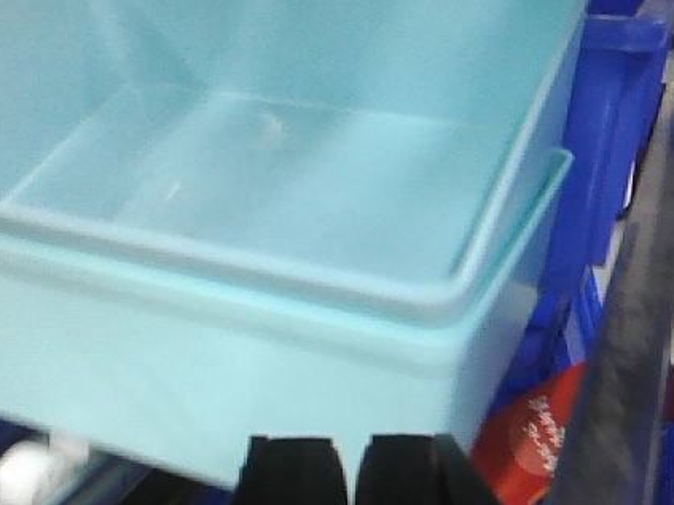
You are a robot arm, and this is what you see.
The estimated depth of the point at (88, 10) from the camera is 478 mm.
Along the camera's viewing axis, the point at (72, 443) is 360 mm out.
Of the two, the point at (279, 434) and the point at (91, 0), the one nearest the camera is the point at (279, 434).
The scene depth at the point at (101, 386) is 323 mm.
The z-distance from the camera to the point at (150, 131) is 480 mm.
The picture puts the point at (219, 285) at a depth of 273 mm.
